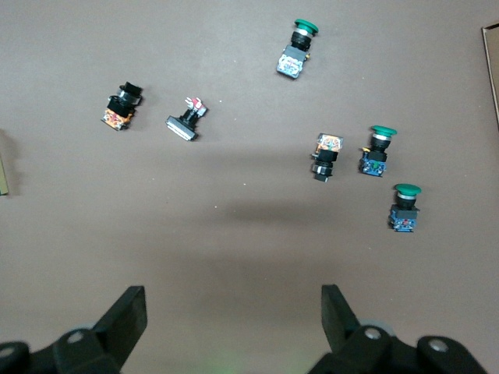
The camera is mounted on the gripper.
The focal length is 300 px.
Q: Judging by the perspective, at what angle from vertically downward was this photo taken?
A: 15 deg.
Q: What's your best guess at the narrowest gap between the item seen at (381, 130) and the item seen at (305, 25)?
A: 168 mm.
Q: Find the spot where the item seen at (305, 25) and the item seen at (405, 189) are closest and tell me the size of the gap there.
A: 279 mm.
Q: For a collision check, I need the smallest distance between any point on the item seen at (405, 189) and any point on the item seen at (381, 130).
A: 89 mm.
